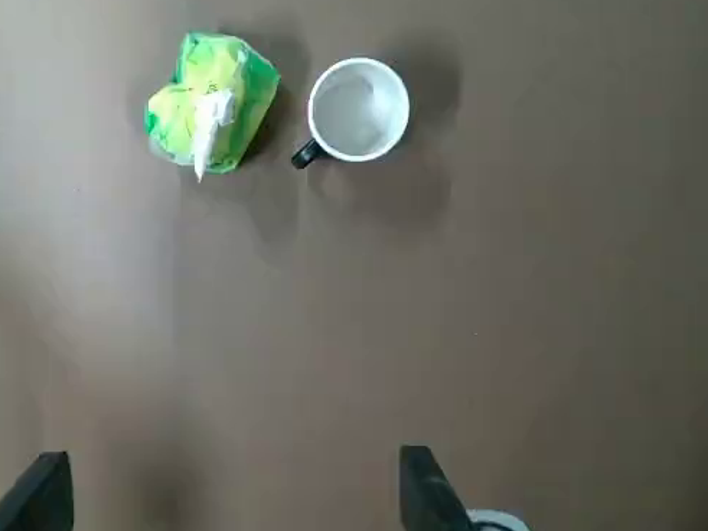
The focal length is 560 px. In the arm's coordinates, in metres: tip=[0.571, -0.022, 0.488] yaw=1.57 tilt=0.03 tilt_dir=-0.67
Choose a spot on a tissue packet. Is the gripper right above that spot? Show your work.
Tissue packet: at (204, 119)
Spot straight below the gripper: (274, 245)
Gap right in the image ≈ -0.064 m
Gap up in the image ≈ 0.132 m
Image right, in the arm's axes = (cos(yaw), sin(yaw)) = (cos(1.57), sin(1.57)) = (0.001, 1.000)
Image up, in the arm's axes = (-sin(yaw), cos(yaw)) = (-1.000, 0.001)
Move = gap right × image right + gap up × image up = -0.064 × (0.001, 1.000) + 0.132 × (-1.000, 0.001) = (-0.132, -0.064) m
New position = tip + move = (0.571, -0.022) + (-0.132, -0.064) = (0.439, -0.086) m
Distance to move = √((-0.132)² + (-0.064)²) = 0.147 m
Lined up (within 0.02 m)? 0.147 ≥ 0.02, so no
